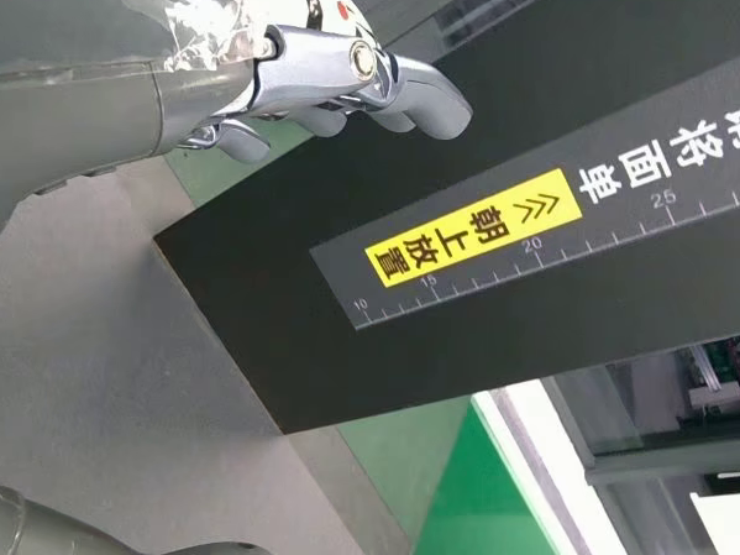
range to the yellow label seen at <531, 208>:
18.8 centimetres
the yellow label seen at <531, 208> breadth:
2.0 centimetres
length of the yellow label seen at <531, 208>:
8.1 centimetres
